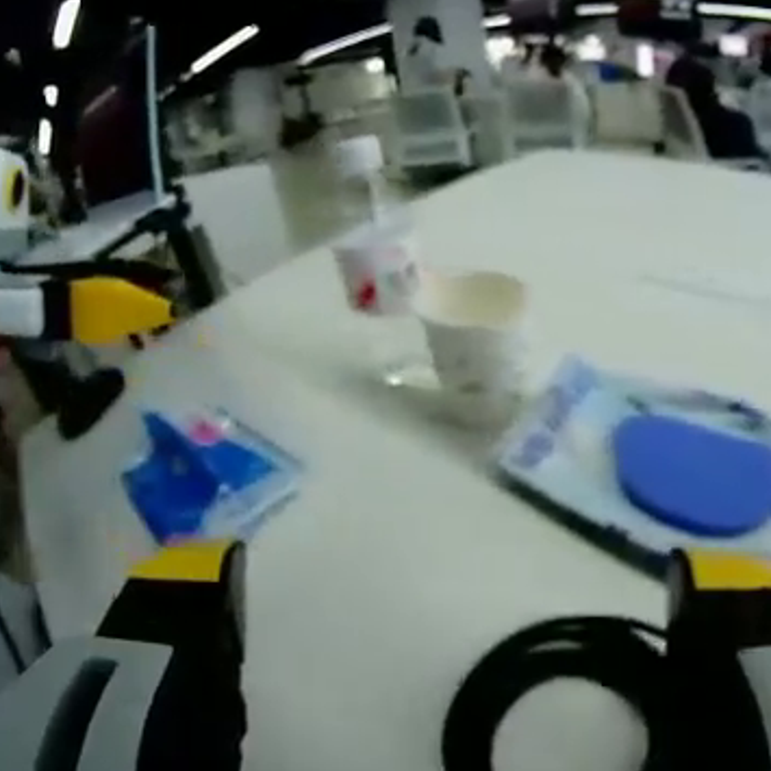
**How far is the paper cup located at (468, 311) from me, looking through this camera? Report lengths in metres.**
~0.287m

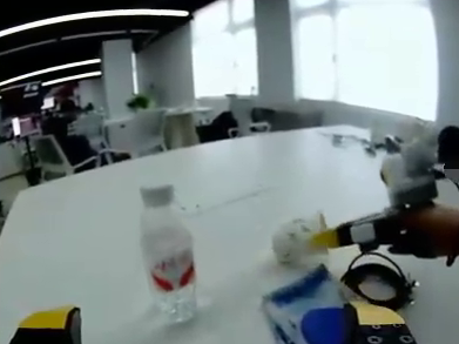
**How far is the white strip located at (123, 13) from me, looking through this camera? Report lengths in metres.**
~2.967m

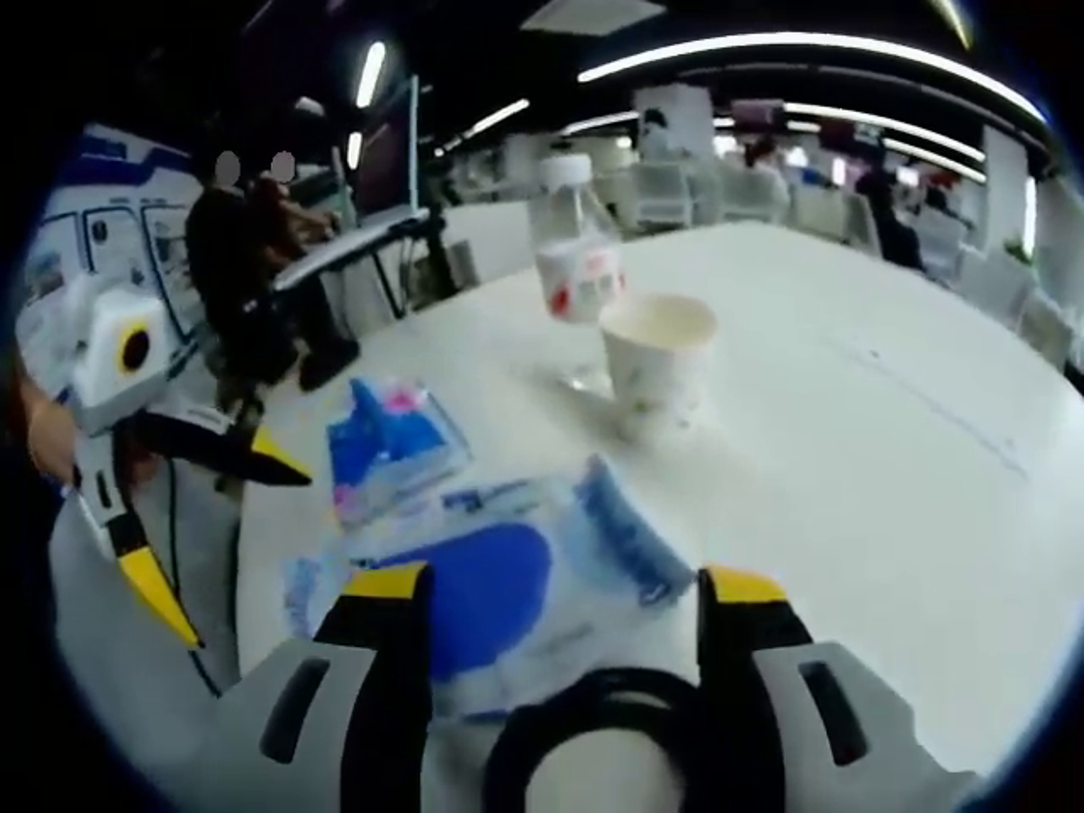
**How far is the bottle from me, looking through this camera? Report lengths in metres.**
~0.209m

